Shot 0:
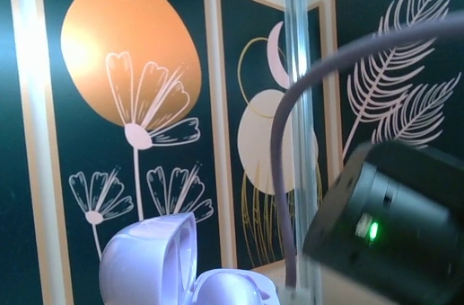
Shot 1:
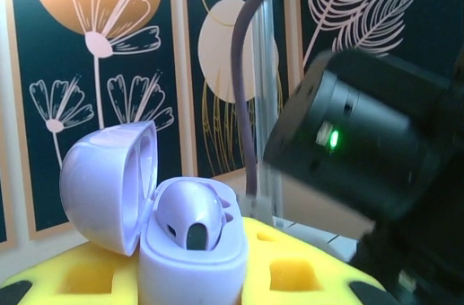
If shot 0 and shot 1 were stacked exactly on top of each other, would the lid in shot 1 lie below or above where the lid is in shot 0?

above

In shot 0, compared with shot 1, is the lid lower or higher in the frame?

lower

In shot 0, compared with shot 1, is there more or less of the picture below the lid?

less

